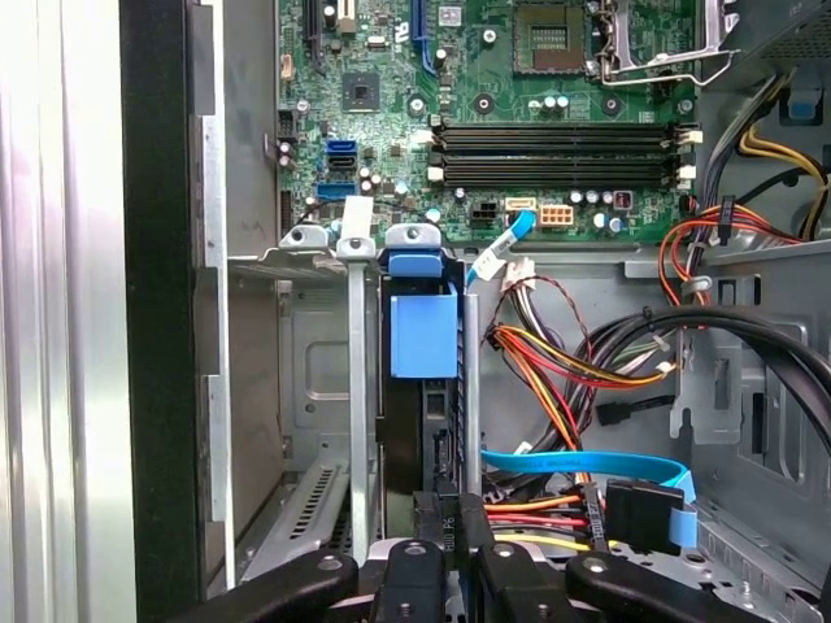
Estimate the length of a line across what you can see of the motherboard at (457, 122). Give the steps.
Actual span ≈ 24.1 cm
Opposite edges: (278, 122), (692, 122)
Apparent span = 692 - 278 = 414 px
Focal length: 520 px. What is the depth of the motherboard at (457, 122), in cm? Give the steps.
Distance = focal length * actual span / apparent span = 520 * 24.1 / 414 = 30.3 cm
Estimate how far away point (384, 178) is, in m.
0.298
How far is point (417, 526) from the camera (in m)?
0.141
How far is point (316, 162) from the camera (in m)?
0.298
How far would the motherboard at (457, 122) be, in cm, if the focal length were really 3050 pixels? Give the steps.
Distance = focal length * actual span / apparent span = 3050 * 24.1 / 414 = 177.5 cm
